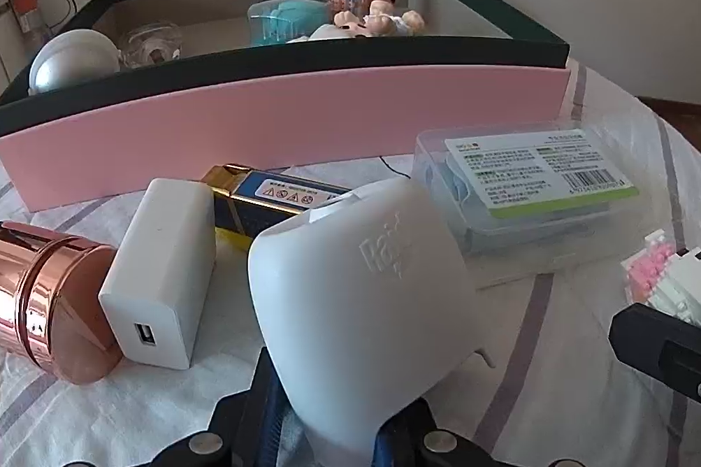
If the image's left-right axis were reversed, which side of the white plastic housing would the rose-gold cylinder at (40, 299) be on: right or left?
Right
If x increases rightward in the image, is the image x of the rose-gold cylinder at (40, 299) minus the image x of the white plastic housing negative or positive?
Negative
